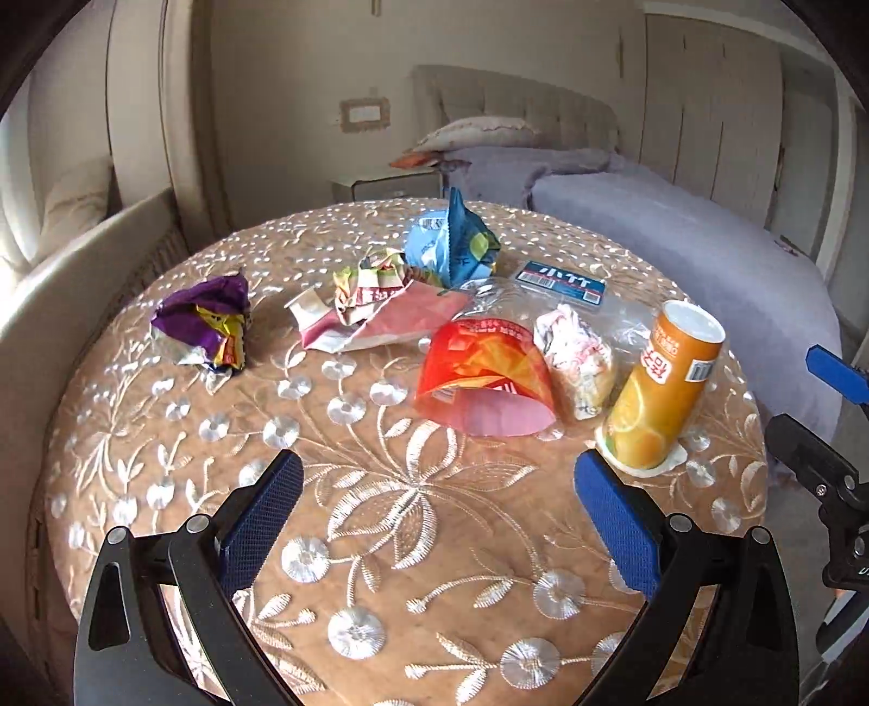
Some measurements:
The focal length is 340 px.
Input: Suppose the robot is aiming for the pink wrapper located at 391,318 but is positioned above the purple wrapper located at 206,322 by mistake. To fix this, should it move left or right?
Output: Right.
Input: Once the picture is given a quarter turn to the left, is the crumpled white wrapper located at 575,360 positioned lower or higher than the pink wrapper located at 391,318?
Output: Higher.
